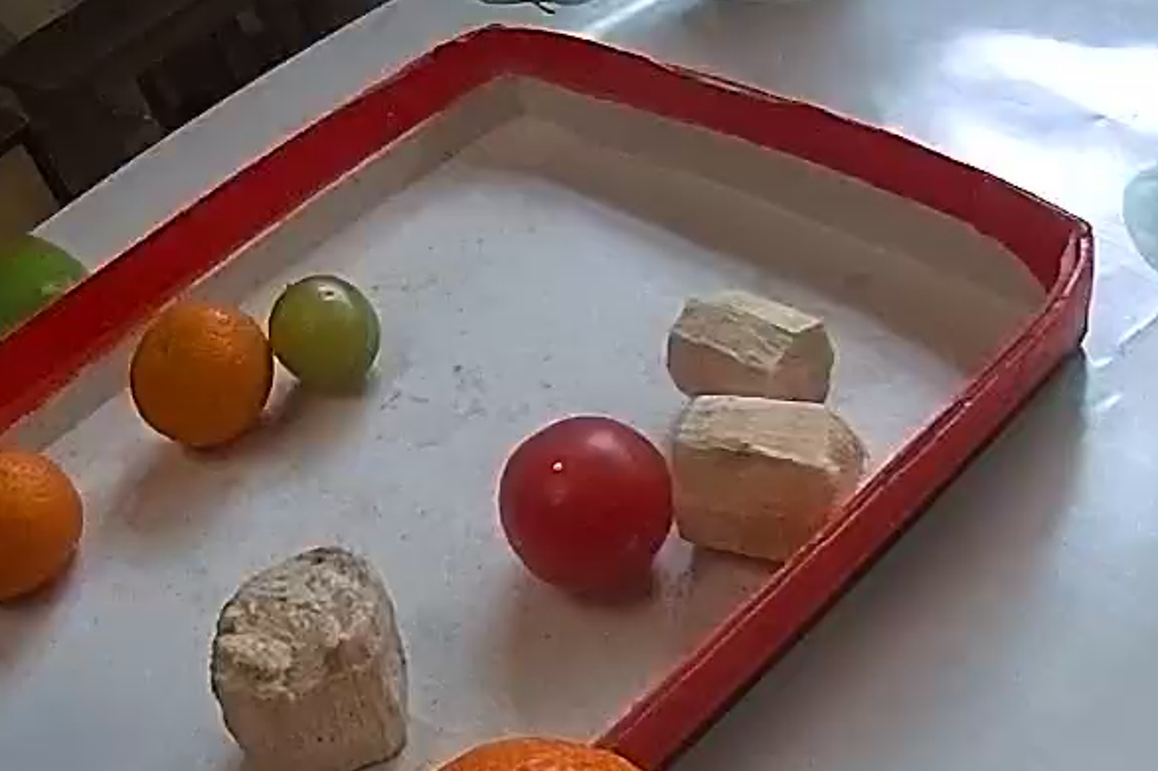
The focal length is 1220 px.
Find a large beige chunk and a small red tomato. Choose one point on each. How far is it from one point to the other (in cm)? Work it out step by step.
Large beige chunk: at (311, 645), depth ~ 20.5 cm
Small red tomato: at (585, 485), depth ~ 21.4 cm
Gap across the image ~ 5.5 cm
Depth gap = 21.4 - 20.5 = 0.9 cm
Straight-line distance = sqrt(gap across the image**2 + depth gap**2) = sqrt(5.5**2 + 0.9**2) = 5.6 cm
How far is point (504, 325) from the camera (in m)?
0.29
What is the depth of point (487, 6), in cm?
39.7
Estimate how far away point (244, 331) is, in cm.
27.6
